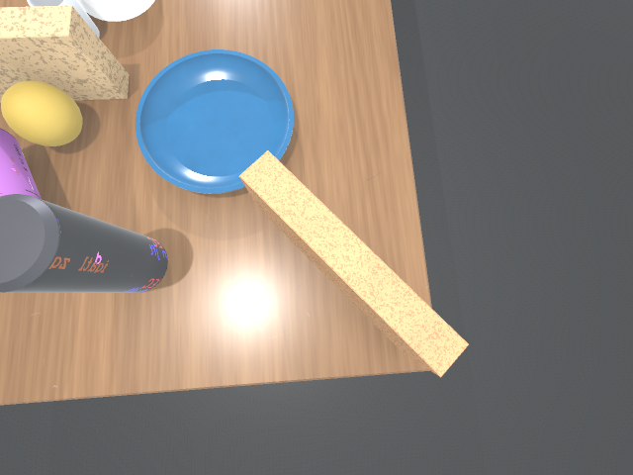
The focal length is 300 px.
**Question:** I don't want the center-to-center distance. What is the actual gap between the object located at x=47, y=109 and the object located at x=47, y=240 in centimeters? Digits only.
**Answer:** 10.9

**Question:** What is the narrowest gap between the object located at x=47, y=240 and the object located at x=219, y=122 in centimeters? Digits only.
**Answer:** 5.3

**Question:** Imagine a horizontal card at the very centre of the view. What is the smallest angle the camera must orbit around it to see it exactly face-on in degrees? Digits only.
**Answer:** 10

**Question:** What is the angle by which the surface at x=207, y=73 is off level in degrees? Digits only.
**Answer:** 27

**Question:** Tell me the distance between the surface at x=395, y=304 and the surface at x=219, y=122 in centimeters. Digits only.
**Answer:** 25.0

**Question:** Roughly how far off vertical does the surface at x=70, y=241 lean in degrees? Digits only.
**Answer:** 0

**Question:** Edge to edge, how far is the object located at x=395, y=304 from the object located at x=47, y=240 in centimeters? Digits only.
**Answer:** 9.6

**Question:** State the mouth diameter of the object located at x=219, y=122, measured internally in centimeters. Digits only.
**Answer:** 14.5

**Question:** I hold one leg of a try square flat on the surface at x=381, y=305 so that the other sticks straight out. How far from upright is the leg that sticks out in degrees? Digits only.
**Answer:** 0

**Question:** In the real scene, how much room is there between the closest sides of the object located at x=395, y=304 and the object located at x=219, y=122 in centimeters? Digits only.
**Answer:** 1.3

